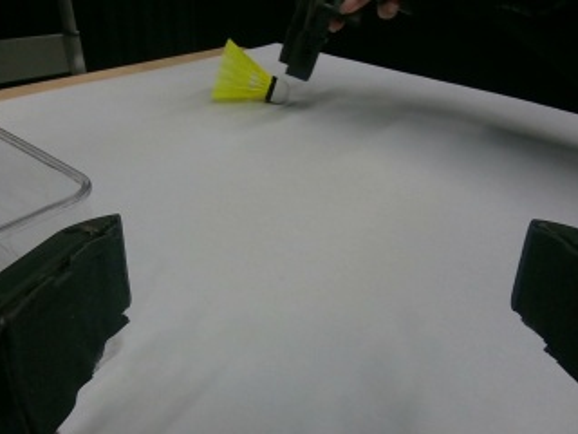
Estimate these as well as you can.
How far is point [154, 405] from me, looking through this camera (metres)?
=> That's 0.147 metres.
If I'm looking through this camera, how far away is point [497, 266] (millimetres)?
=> Point [497, 266] sits about 235 millimetres away.
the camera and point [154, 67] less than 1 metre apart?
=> Yep.
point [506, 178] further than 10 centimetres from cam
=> Yep.
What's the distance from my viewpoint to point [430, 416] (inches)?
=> Close to 6.1 inches.
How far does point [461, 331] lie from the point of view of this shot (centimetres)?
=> About 19.2 centimetres from the camera.
